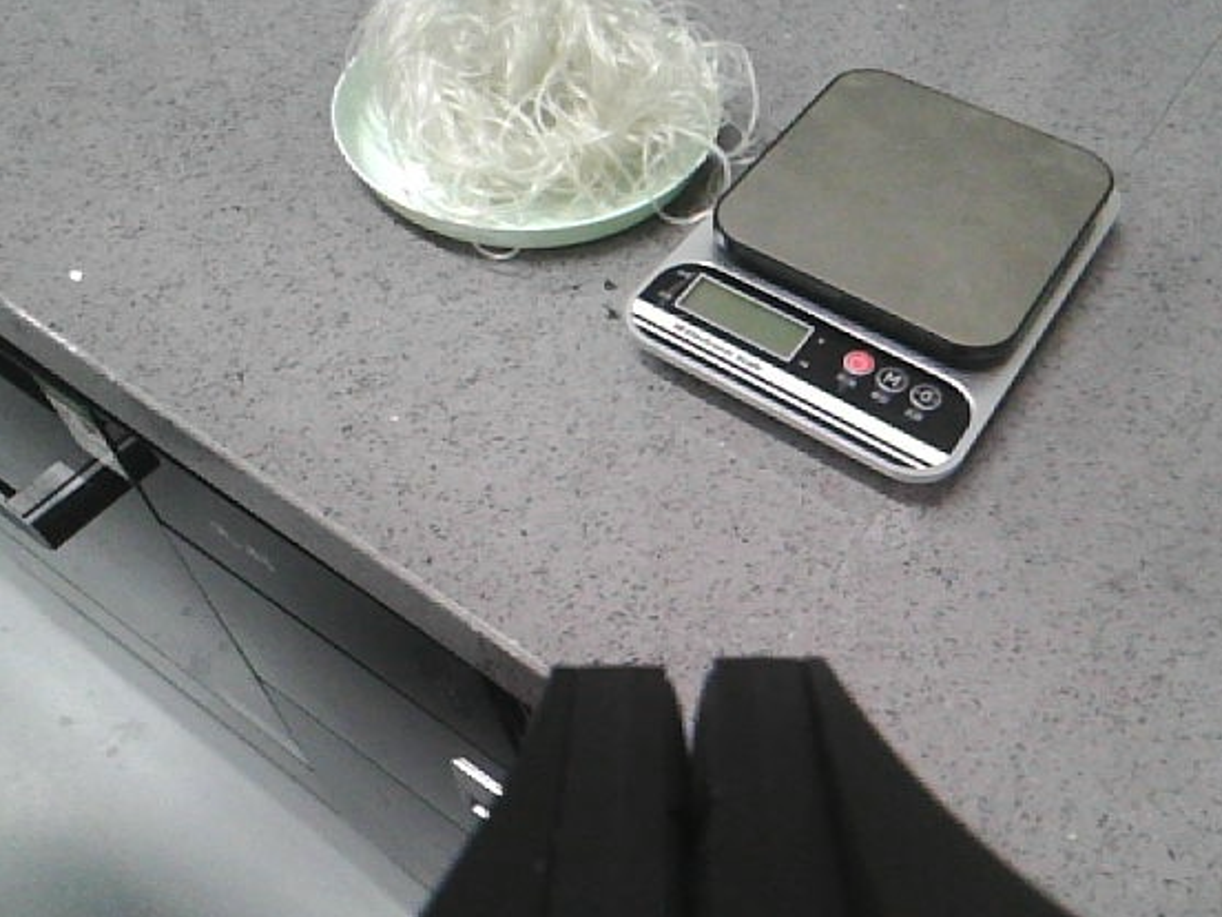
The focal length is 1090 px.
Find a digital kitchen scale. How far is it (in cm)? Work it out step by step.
Location: (871, 286)
Opposite edges: (745, 173), (1030, 352)
Span in the image = sqrt((1030 - 745)^2 + (352 - 173)^2) = 337 px
Physical span: about 14.1 cm
Depth = focal length * physical span / span in the image = 1090 * 14.1 / 337 = 45.6 cm
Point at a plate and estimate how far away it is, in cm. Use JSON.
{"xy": [364, 140], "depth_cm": 51.4}
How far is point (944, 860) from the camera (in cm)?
7.9
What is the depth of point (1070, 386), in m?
0.45
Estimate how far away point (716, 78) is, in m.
0.54
